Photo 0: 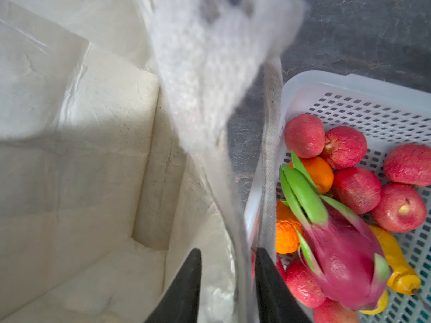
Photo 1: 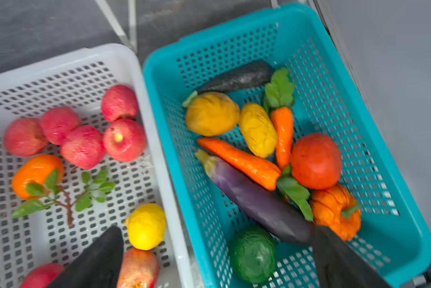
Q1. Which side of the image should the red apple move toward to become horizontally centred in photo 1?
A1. right

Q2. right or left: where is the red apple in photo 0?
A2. right

